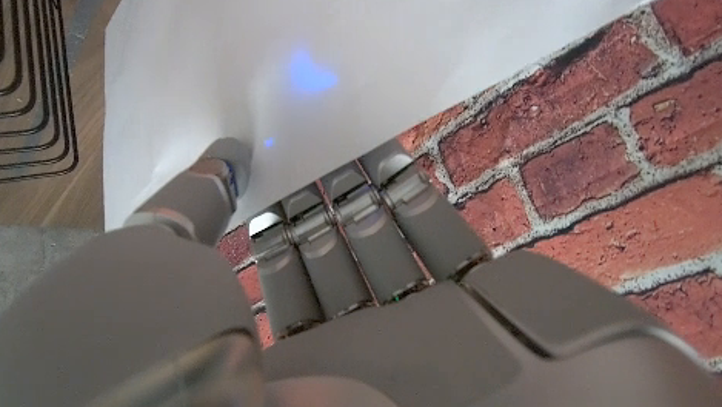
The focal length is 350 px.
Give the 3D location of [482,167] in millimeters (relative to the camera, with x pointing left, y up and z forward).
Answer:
(-128, 34, 383)

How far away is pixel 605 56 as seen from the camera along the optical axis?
34.0cm

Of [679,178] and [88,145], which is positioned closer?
[679,178]

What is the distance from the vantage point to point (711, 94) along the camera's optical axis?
1.012 feet

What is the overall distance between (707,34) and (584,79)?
0.266 feet

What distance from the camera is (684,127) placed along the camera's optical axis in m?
0.314

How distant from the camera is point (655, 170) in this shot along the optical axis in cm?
31.8

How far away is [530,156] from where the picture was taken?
14.26 inches

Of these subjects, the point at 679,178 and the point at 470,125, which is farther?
the point at 470,125

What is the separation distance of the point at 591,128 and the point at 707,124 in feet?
0.245

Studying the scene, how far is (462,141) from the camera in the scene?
398 mm

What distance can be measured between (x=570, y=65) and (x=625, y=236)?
154mm

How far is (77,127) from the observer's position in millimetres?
508

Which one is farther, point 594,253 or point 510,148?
point 510,148

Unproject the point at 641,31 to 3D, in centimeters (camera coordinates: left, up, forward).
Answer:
(-24.0, 13.5, 32.9)

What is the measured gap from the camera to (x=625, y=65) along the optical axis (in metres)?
0.333

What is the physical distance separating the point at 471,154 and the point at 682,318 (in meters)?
0.215

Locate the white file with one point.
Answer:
[340, 48]
